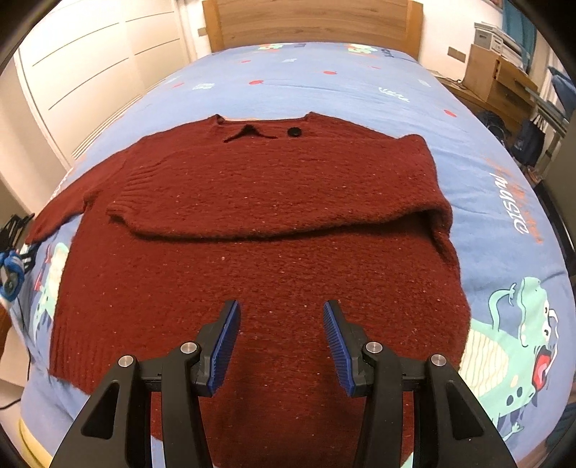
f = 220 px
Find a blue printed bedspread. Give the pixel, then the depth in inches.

324,83, 18.2 inches

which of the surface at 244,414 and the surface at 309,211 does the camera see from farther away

surface at 309,211

